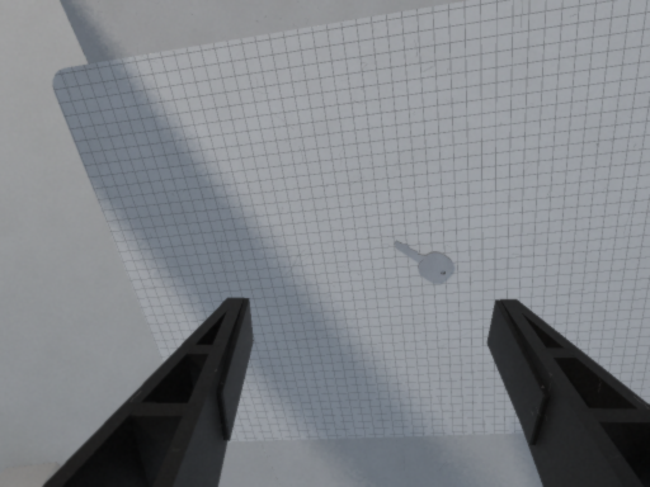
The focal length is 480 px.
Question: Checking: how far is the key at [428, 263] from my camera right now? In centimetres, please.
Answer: 37.7 cm

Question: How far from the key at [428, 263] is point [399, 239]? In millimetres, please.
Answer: 31 mm

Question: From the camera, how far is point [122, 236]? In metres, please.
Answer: 0.396 m

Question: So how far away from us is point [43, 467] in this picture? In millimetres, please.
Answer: 1614 mm

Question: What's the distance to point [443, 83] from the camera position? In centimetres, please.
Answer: 31.6 cm

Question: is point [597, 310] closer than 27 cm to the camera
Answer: no

